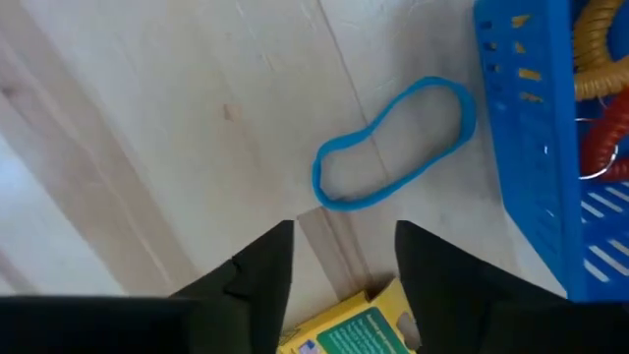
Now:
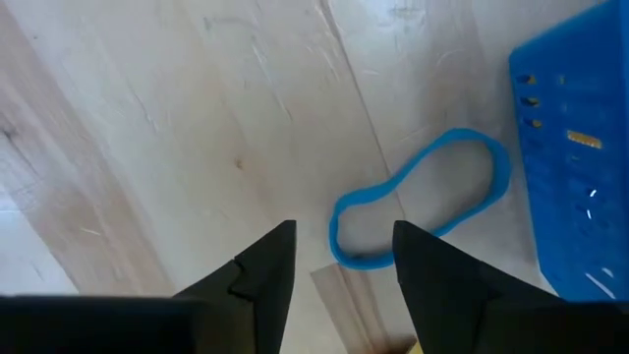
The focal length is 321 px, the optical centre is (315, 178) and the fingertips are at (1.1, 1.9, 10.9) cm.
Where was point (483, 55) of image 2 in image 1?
[450, 4]
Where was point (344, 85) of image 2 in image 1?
[321, 34]
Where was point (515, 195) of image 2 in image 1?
[481, 139]
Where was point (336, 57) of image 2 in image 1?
[312, 8]
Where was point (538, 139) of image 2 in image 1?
[498, 83]
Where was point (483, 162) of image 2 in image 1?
[451, 108]
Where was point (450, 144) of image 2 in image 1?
[422, 91]
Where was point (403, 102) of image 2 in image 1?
[378, 52]
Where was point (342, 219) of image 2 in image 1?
[324, 165]
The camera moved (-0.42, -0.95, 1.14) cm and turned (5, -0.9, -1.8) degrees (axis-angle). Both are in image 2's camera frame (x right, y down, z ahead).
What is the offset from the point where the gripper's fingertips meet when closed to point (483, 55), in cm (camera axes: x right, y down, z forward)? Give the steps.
Same point in image 1: (450, 4)
Lens distortion: small
Corrected for the turn = (450, 4) rotated by (-5, 0.9, 1.8) degrees = (455, 42)
Shift in x = 455 - 483 = -28 px
Pixels from centre = 455 - 315 = 140 px
Depth = (focal length * move right - pixels from centre * move ahead) / shift = (321 * (-0.42) - 140 * 1.14) / (-28) = (-134.82 - 159.6) / (-28) = -294.42 / (-28) = 10.5 cm
Right of the camera = (x - centre x) * depth / focal length = (483 - 315) * 10.5 / 321 = 5.5 cm
Down from the camera = (y - centre y) * depth / focal length = (55 - 178) * 10.5 / 321 = -4.0 cm
From the fingertips = (right, down, depth) - fingertips = (5.5, -4.0, 10.5) - (1.1, 1.9, 10.9) = (4.4, -5.9, -0.4) cm
Between the fingers? no
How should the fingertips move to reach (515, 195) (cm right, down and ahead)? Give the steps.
Same point in image 1: (481, 139)
Lens distortion: small
Corrected for the turn = (481, 139) rotated by (-5, 0.9, 1.8) degrees = (487, 172)
Shift in x = 487 - 515 = -28 px
Pixels from centre = 487 - 315 = 172 px
Depth = (focal length * move right - pixels from centre * move ahead) / shift = (321 * (-0.42) - 172 * 1.14) / (-28) = (-134.82 - 196.08) / (-28) = -330.9 / (-28) = 11.8 cm
Right of the camera = (x - centre x) * depth / focal length = (515 - 315) * 11.8 / 321 = 7.4 cm
Down from the camera = (y - centre y) * depth / focal length = (195 - 178) * 11.8 / 321 = 0.6 cm
From the fingertips = (right, down, depth) - fingertips = (7.4, 0.6, 11.8) - (1.1, 1.9, 10.9) = (6.3, -1.3, 0.9) cm
Between the fingers? no
